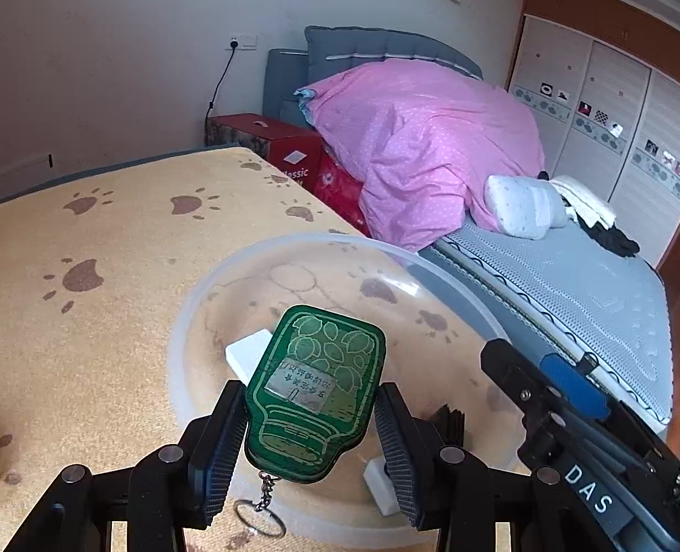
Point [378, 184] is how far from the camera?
around 1.21 m

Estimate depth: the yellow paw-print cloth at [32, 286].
around 0.20 m

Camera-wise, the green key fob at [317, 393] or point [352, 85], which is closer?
the green key fob at [317, 393]

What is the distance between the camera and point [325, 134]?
around 1.38 m

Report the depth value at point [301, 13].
around 1.40 m

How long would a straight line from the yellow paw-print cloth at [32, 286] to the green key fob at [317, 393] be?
around 0.26 m

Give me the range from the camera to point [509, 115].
around 1.56 m

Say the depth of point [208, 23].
around 1.16 m

